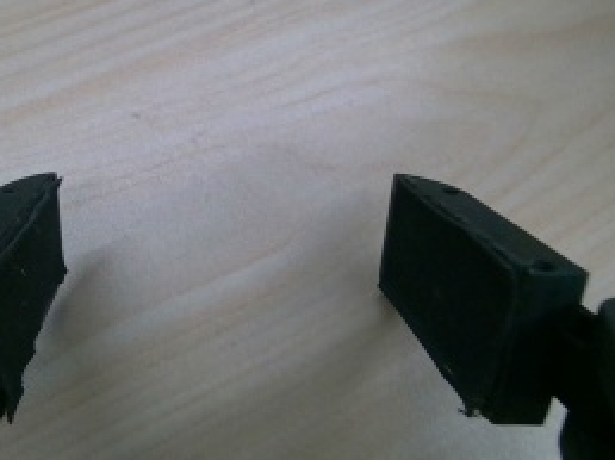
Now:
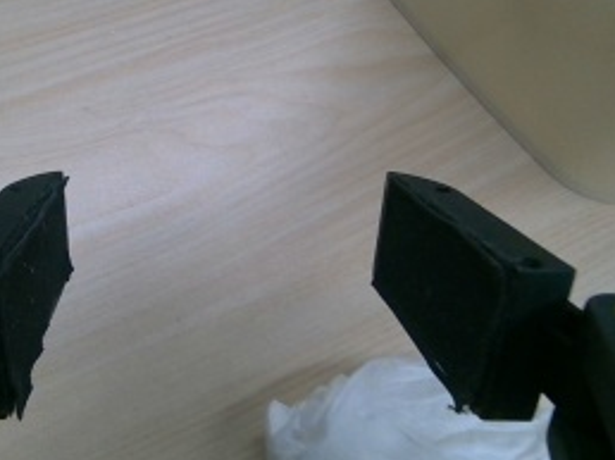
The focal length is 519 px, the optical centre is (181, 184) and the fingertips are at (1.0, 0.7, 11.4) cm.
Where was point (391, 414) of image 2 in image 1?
out of view
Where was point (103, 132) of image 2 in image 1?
[167, 151]
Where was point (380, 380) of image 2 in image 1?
out of view
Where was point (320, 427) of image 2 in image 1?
out of view
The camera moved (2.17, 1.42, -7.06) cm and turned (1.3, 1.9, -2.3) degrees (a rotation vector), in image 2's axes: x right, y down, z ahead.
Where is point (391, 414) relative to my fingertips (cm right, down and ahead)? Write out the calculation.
Same point in image 1: out of view, so can't triangulate
Depth by eye ≈ 13.3 cm
Right of the camera = (x - centre x) · depth / focal length = (391 - 181) · 13.3 / 519 = 5.4 cm
Down from the camera = (y - centre y) · depth / focal length = (414 - 184) · 13.3 / 519 = 5.9 cm
Offset = (right, down, depth) - fingertips = (5.4, 5.9, 13.3) - (1.0, 0.7, 11.4) = (4.4, 5.2, 1.9) cm
Between the fingers? no
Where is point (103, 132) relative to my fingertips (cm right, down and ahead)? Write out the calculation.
Same point in image 1: (167, 151)
Lens distortion: small
Without the rotation = (167, 151) rotated by (-1.3, -1.9, 2.3) degrees = (151, 162)
Disparity in x = 151 - 103 = 48 px
Pixels from centre = 151 - 181 = -30 px
Depth = (focal length · move right - pixels from centre · move ahead) / disparity = (519 · 2.17 - (-30) · (-7.06)) / 48 = (1126.23 - 211.8) / 48 = 914.43 / 48 = 19.1 cm
Right of the camera = (x - centre x) · depth / focal length = (103 - 181) · 19.1 / 519 = -2.9 cm
Down from the camera = (y - centre y) · depth / focal length = (132 - 184) · 19.1 / 519 = -1.9 cm
Offset = (right, down, depth) - fingertips = (-2.9, -1.9, 19.1) - (1.0, 0.7, 11.4) = (-3.9, -2.6, 7.7) cm
Between the fingers? no
